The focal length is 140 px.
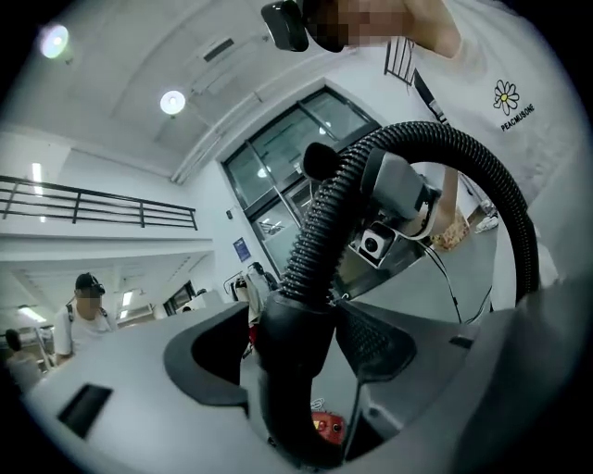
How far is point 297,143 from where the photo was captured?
2.924m

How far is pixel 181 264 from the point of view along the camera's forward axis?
2.696m

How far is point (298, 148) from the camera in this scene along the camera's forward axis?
291.8 cm

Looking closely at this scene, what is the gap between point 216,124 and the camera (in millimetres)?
2645

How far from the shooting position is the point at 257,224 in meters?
3.149

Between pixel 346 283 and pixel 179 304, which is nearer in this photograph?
pixel 346 283

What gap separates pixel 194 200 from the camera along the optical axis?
3.291 meters

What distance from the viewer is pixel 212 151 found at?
314.6 centimetres

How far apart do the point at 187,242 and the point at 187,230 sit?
0.522 metres

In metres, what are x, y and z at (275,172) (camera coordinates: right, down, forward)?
(-0.449, -1.426, 3.067)

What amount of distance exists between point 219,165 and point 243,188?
957mm

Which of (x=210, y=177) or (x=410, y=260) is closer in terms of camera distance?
(x=410, y=260)

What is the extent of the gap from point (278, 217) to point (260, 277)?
1.310 m

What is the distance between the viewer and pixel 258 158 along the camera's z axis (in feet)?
10.149

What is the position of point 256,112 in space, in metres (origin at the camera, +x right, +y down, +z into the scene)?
(-0.986, -3.094, 2.822)

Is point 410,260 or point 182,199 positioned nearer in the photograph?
point 410,260

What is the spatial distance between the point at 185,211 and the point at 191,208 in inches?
6.81

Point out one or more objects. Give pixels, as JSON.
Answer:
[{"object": "vacuum cleaner hose", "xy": [319, 222]}, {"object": "smooth black cuff", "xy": [295, 370]}]
